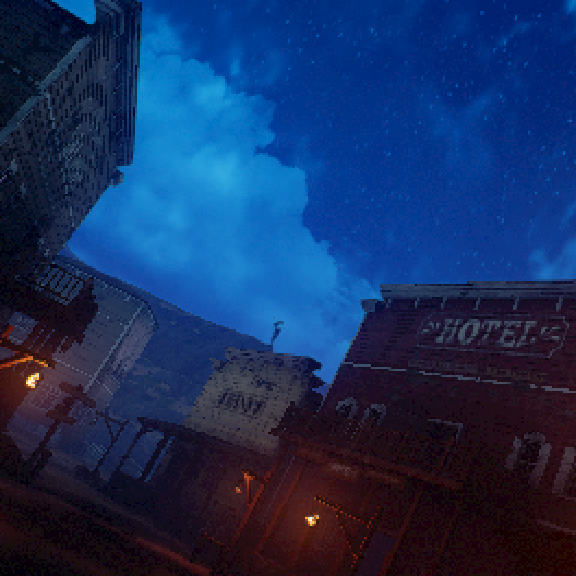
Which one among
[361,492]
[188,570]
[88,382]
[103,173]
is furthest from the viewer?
[88,382]

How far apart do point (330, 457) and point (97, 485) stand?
54.7 ft

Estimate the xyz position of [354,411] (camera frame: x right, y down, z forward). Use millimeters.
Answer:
(2953, 4982, 28800)

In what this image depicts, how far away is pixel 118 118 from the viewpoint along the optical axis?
28407 millimetres

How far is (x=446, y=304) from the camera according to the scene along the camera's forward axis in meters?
28.0

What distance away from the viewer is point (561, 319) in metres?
22.4

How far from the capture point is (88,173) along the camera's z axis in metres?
29.2

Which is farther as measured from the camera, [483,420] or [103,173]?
[103,173]

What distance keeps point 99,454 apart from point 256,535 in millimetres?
41095

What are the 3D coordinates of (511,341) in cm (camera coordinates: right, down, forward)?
(801, 191, 2379)

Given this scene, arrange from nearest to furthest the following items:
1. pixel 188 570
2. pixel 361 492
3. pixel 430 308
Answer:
pixel 188 570, pixel 361 492, pixel 430 308

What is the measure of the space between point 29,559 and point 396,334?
62.4 ft

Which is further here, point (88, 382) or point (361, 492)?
point (88, 382)

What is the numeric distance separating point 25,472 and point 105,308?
3008 cm

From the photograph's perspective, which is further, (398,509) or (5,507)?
(398,509)

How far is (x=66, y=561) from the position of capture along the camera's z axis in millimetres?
14094

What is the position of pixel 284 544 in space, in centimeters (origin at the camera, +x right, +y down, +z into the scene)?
(18, 904, 2593)

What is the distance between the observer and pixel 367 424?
73.7ft

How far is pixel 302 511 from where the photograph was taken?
28.0 meters

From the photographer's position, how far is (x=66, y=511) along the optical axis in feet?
70.9

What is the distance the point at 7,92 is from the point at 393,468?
47.1 feet

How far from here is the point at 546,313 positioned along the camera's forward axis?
2313 centimetres

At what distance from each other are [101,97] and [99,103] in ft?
0.97
